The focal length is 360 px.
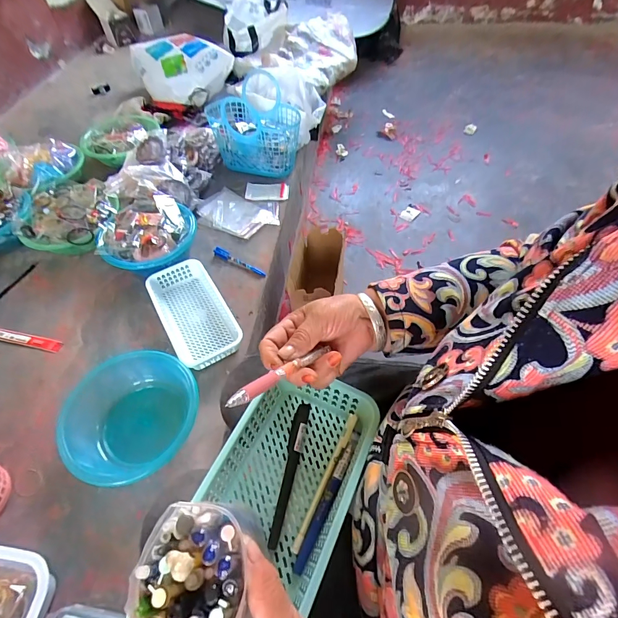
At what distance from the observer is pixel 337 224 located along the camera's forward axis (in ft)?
4.168

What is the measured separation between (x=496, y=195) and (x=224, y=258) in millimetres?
1017

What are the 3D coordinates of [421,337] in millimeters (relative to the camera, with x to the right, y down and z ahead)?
(112, 29, 359)

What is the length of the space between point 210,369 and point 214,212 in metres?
0.496

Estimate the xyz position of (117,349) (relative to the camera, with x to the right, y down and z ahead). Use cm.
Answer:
(-41.7, 8.8, 78.3)

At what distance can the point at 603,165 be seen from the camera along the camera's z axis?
1.373 meters

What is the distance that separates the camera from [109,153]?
3.653ft

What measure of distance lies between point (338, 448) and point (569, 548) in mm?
292

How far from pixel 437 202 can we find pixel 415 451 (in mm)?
1270

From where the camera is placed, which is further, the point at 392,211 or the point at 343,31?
the point at 343,31

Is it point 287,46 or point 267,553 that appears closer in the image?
point 267,553

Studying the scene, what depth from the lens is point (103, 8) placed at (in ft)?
6.335

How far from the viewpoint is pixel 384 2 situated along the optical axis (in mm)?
1934

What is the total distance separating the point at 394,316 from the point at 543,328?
200 mm

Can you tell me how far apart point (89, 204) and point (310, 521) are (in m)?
0.948

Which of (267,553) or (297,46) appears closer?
(267,553)

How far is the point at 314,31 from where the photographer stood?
157.9 cm

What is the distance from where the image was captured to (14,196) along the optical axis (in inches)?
37.88

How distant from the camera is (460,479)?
18.0 cm

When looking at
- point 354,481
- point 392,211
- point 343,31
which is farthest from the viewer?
point 343,31

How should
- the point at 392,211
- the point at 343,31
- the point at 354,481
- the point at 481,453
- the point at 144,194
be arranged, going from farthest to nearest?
the point at 343,31 → the point at 392,211 → the point at 144,194 → the point at 354,481 → the point at 481,453

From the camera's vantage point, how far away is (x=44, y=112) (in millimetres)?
1412

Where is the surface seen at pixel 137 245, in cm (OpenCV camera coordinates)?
(-40.5, -15.1, 85.0)
